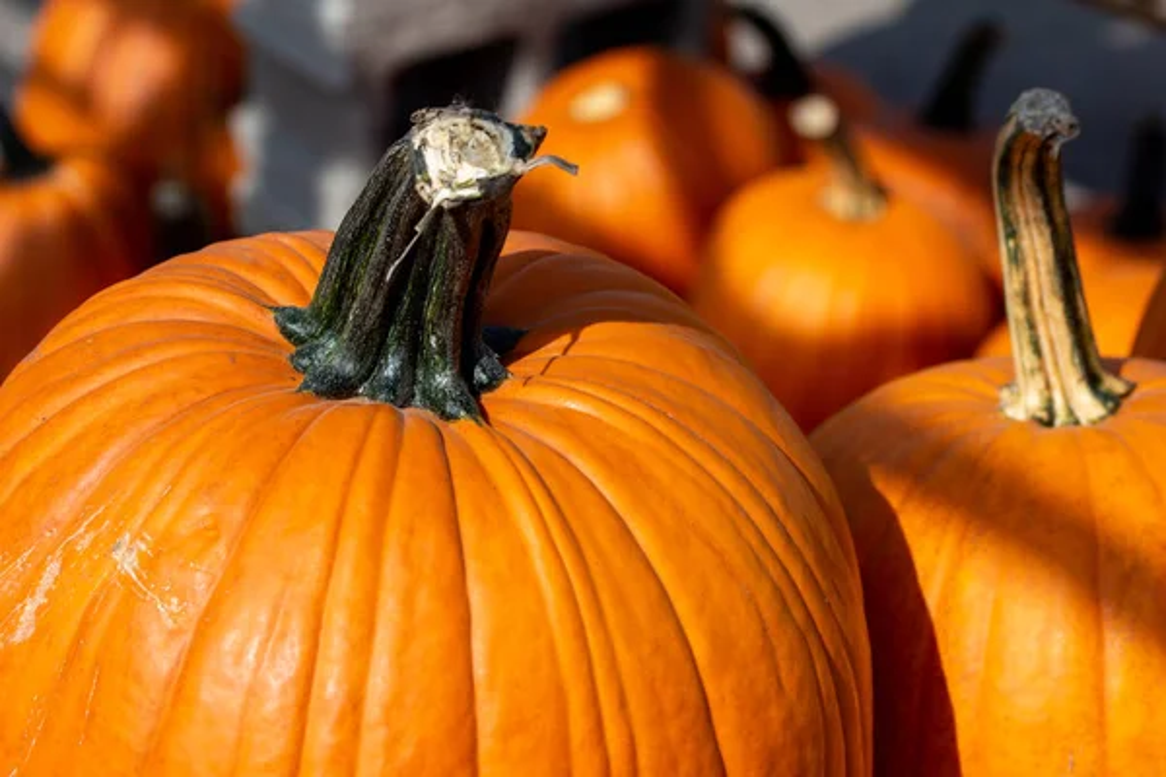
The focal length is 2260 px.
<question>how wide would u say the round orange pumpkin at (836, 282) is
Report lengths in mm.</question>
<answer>163 mm</answer>
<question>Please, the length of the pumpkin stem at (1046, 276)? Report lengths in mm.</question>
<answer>134 mm</answer>
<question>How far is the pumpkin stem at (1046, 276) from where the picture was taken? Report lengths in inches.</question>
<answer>35.8 in</answer>
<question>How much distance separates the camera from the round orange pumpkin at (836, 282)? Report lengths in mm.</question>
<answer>1277 mm</answer>
